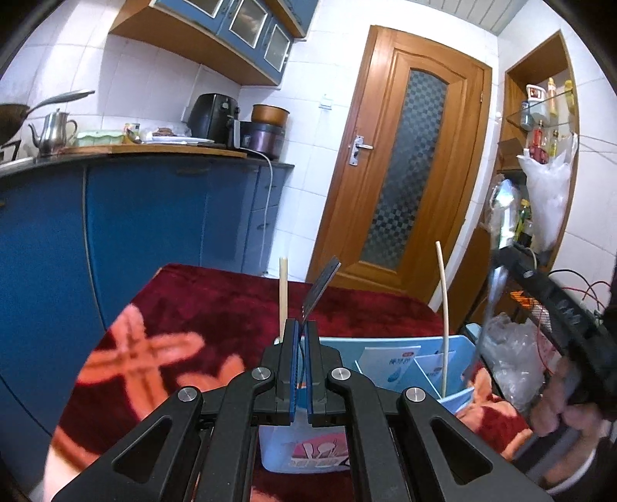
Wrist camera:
**Question:** what depth is the spot at pixel (381, 149) at
**Answer:** about 118.0 cm

**Question:** what depth is the spot at pixel (229, 134) at
**Answer:** about 95.2 cm

**Question:** what depth is the spot at pixel (144, 227) at
**Answer:** about 54.4 cm

**Question:** what depth is the spot at pixel (343, 130) at
**Answer:** about 126.4 cm

**Question:** what depth is the spot at pixel (305, 277) at
**Answer:** about 164.6 cm

**Question:** what depth is the spot at pixel (457, 291) at
**Answer:** about 115.2 cm

**Question:** Can you measure the spot at pixel (229, 134) to the spot at pixel (343, 130)?
**Answer:** about 69.5 cm

**Question:** Estimate how far from the lens the spot at pixel (131, 282) is.
**Answer:** about 55.2 cm

